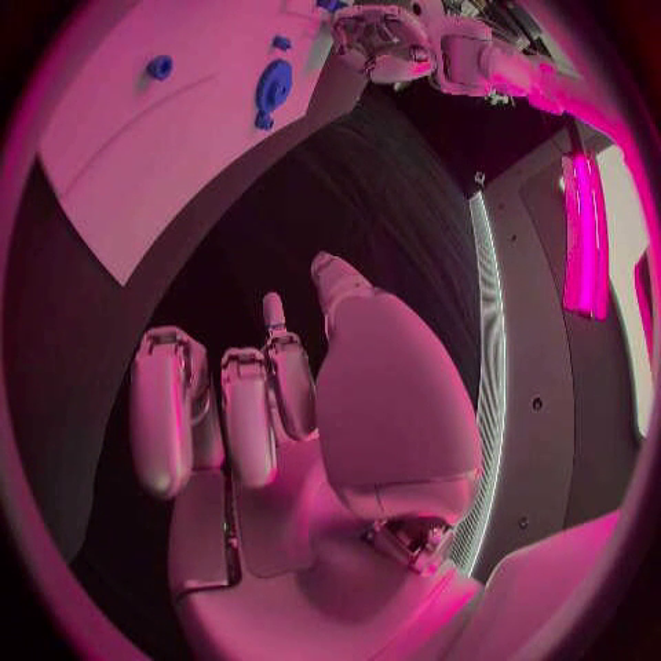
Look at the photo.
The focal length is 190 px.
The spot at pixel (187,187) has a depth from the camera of 15 centimetres.
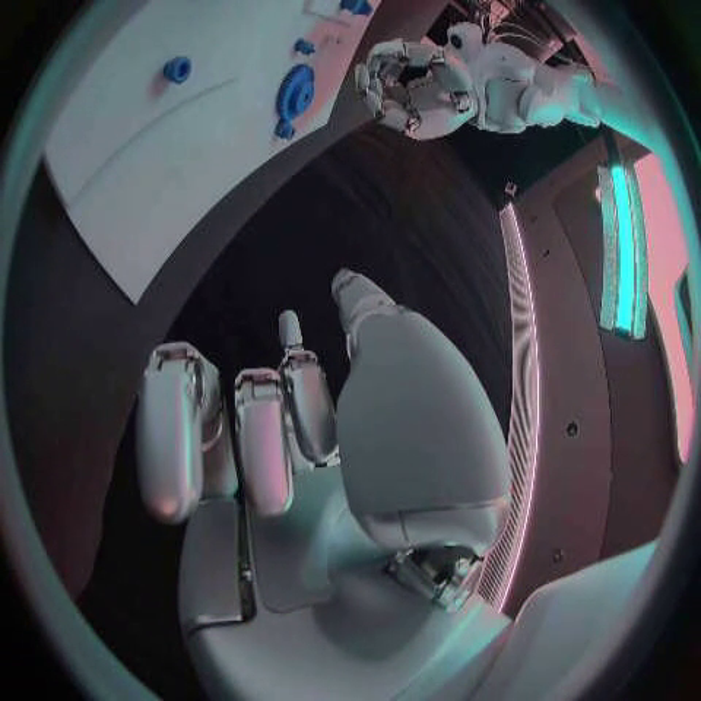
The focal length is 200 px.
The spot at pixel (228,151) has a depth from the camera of 14 centimetres.
